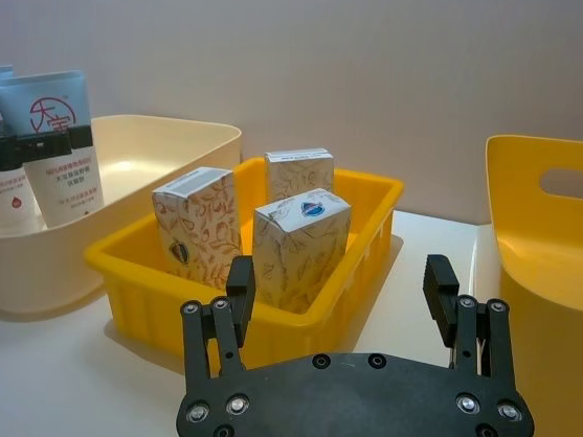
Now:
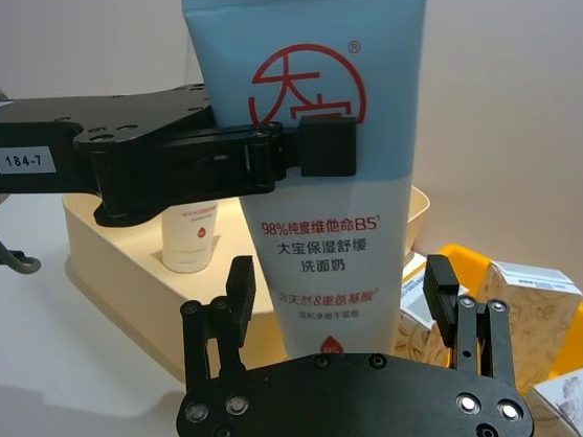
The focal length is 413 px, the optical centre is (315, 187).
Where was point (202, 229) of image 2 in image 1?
[16, 199]
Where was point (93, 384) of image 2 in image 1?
out of view
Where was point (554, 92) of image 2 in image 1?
[304, 13]
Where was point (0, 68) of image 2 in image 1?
out of view
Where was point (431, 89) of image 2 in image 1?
[217, 34]
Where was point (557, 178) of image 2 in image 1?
[328, 84]
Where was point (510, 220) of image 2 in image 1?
[307, 130]
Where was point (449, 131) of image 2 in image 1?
[241, 67]
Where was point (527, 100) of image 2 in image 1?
[288, 25]
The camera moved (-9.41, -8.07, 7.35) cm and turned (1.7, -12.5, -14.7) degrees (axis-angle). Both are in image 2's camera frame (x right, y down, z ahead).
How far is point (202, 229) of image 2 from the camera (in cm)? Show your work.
Match in image 1: (16, 199)
Lens distortion: small
Without the rotation = (16, 199) rotated by (-1.7, 12.5, 14.7) degrees = (140, 152)
Parallax in y = 152 - 229 = -77 px
Pixels from centre = 152 - 187 = -35 px
Depth = (focal length · move down - pixels from centre · move ahead) / parallax = (413 · (-8.07) - (-35) · 7.35) / (-77) = (-3332.91 - (-257.25)) / (-77) = -3075.66 / (-77) = 39.9 cm
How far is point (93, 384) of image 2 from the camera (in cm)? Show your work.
Match in image 1: out of view, so can't triangulate
Depth by eye ≈ 28.3 cm
